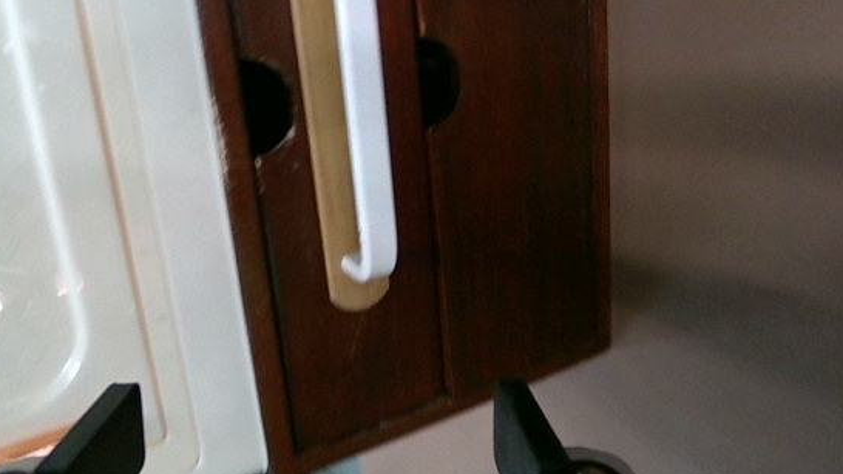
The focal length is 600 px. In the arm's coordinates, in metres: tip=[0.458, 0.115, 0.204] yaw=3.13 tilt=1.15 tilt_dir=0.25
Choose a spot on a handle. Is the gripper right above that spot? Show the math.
Handle: pixel (357, 68)
Going straight down, the gripper lands at: (782, 207)
Offset right in the image ≈ -0.079 m
Offset up in the image ≈ 0.058 m
Image right, in the arm's axes = (cos(yaw), sin(yaw)) = (cos(3.13), sin(3.13)) = (-1.000, 0.012)
Image up, in the arm's axes = (-sin(yaw), cos(yaw)) = (-0.012, -1.000)
Move = offset right × image right + offset up × image up = -0.079 × (-1.000, 0.012) + 0.058 × (-0.012, -1.000) = (0.078, -0.059) m
Goal = tip + move = (0.458, 0.115) + (0.078, -0.059) = (0.536, 0.056) m
Distance to move = √(0.078² + (-0.059)²) = 0.098 m
Lined up (within 0.02 m)? 0.098 ≥ 0.02, so no
